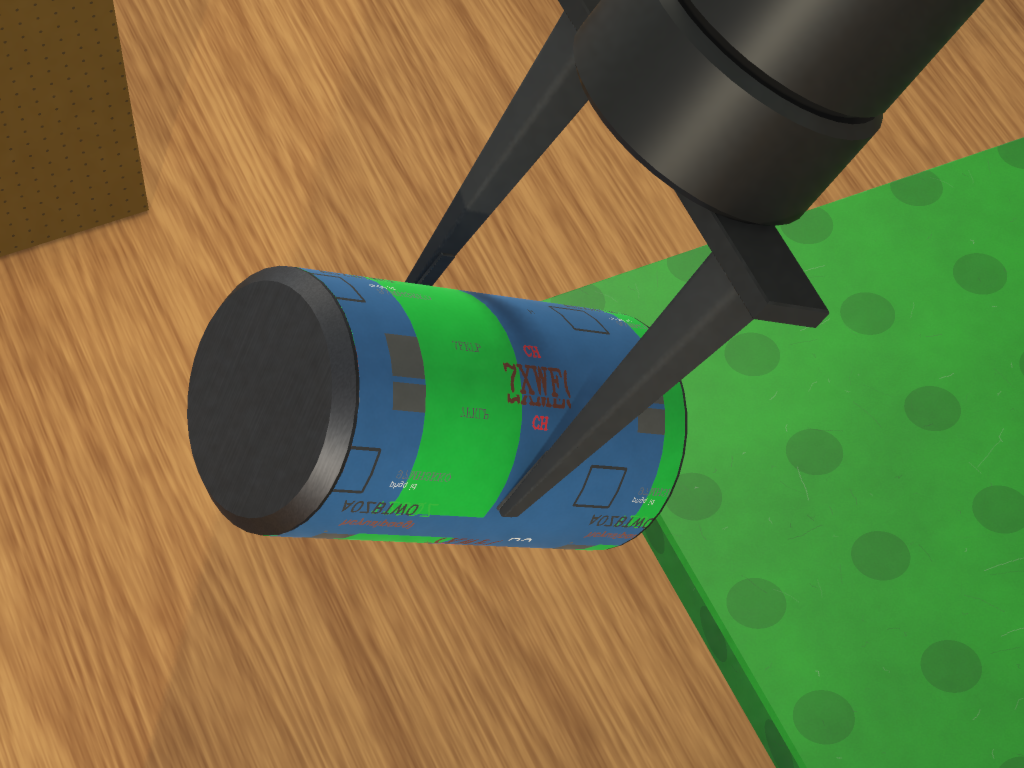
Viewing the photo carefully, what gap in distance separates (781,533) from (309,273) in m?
0.489

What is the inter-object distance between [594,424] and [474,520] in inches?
1.86

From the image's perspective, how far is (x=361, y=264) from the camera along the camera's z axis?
2025 mm

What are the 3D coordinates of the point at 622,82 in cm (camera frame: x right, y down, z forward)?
(2.5, -6.8, 54.3)

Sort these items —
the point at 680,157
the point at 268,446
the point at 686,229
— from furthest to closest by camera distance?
the point at 686,229, the point at 268,446, the point at 680,157

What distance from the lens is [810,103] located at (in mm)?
534

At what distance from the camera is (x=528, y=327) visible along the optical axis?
61.9cm

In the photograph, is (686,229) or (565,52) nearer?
(565,52)

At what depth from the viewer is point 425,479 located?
58.8 centimetres

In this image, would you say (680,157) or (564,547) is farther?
(564,547)

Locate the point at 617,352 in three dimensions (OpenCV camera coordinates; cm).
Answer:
(2.8, -0.8, 63.6)

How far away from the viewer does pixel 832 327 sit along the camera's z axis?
1106mm

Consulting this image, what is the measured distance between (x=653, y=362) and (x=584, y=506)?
0.239 feet

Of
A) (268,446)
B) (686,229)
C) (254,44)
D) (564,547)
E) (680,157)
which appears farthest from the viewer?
(254,44)

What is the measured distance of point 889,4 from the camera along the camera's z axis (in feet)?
1.698

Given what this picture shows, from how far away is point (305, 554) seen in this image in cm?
184.9

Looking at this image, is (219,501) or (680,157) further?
(219,501)

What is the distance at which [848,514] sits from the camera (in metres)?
1.043

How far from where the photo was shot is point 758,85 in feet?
1.742

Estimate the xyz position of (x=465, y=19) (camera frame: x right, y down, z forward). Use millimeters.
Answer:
(-42, -331, 2203)

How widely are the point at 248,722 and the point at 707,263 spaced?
1257 mm

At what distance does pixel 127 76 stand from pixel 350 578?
0.574 metres
